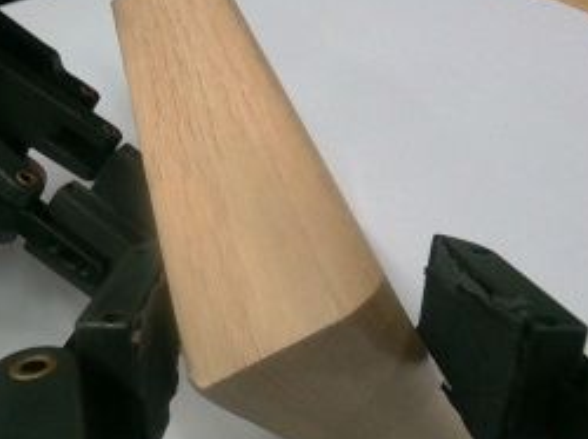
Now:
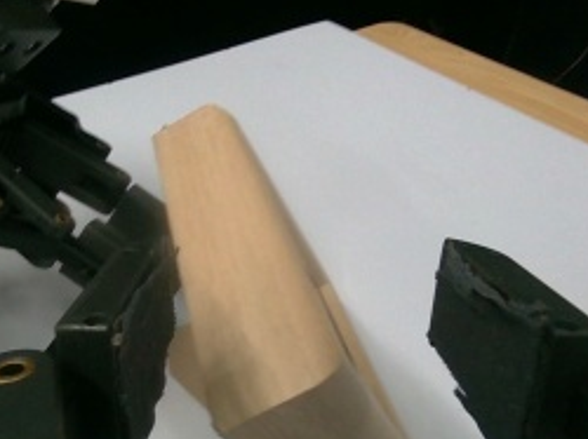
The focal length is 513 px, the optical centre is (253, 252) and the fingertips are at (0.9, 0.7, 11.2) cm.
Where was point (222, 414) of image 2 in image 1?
[203, 365]
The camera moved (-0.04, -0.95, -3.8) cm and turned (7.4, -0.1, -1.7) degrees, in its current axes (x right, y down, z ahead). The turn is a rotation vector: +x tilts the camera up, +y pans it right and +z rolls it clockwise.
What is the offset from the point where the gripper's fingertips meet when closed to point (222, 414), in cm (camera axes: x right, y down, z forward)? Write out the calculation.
Same point in image 1: (203, 365)
Lens distortion: small
Corrected for the turn = (203, 365) rotated by (-7.4, 0.1, 1.7) degrees = (198, 435)
Shift in x = 198 - 222 = -24 px
Pixels from centre = 198 - 253 = -55 px
Depth = (focal length * move right - pixels from centre * move ahead) / shift = (513 * (-0.04) - (-55) * (-3.8)) / (-24) = (-20.52 - 209) / (-24) = -229.52 / (-24) = 9.6 cm
Right of the camera = (x - centre x) * depth / focal length = (222 - 253) * 9.6 / 513 = -0.6 cm
Down from the camera = (y - centre y) * depth / focal length = (414 - 252) * 9.6 / 513 = 3.0 cm
From the fingertips = (right, down, depth) - fingertips = (-0.6, 3.0, 9.6) - (0.9, 0.7, 11.2) = (-1.5, 2.3, -1.6) cm
Between the fingers? maybe
